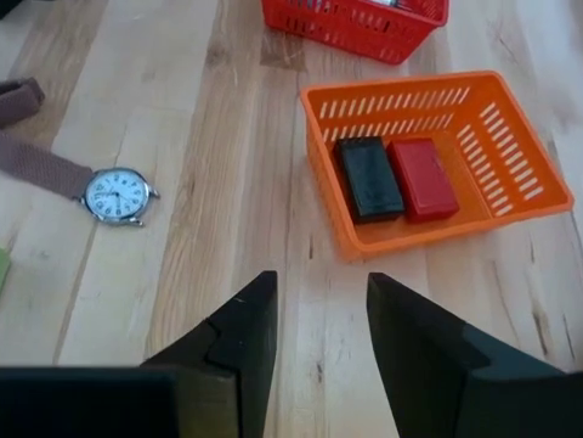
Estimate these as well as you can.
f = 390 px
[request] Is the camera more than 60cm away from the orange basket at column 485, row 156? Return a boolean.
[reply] False
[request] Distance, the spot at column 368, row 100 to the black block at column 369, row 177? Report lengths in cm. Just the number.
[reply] 5.2
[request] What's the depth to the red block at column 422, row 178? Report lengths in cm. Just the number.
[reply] 28.2
